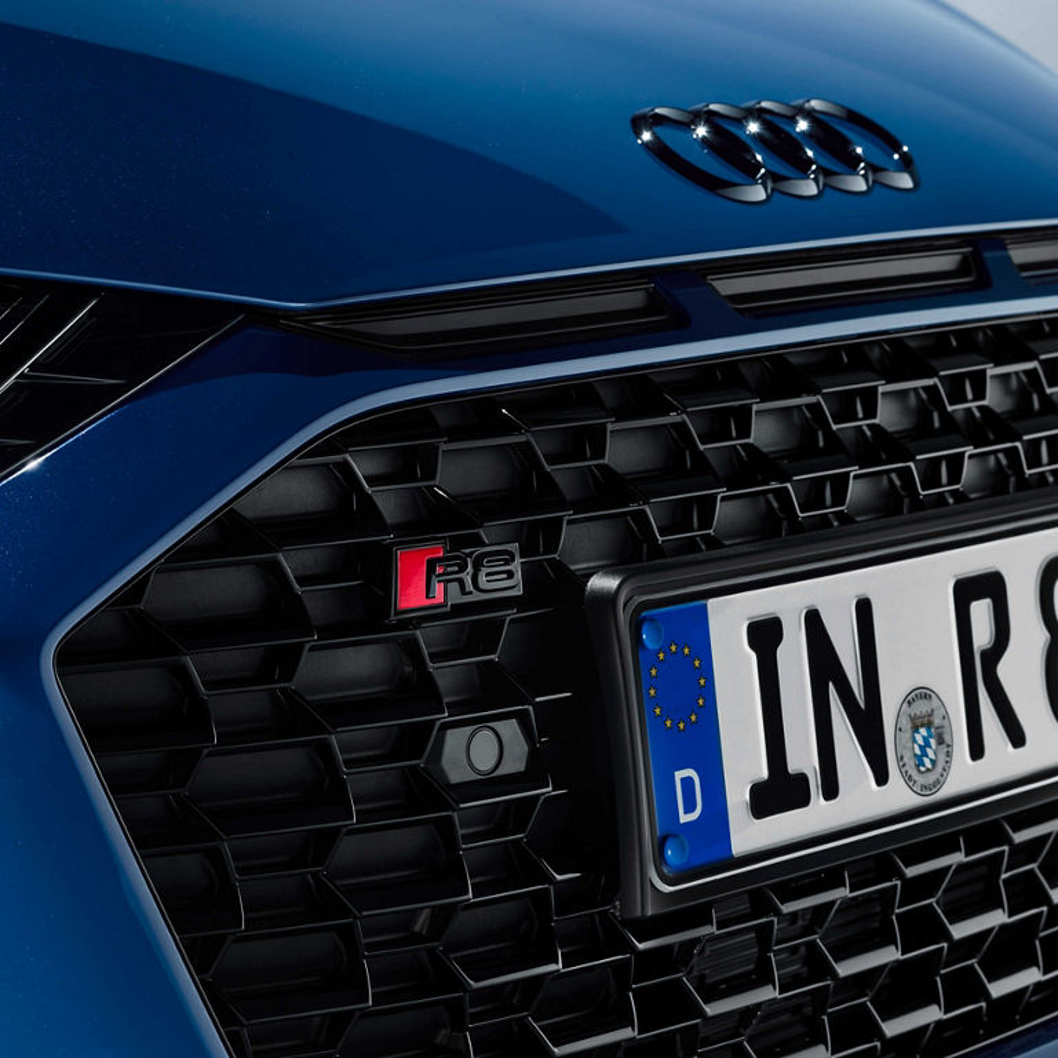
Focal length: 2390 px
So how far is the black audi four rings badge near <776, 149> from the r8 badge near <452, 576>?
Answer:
0.272 m.
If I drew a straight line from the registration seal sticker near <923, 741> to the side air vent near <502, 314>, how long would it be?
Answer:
0.303 m.
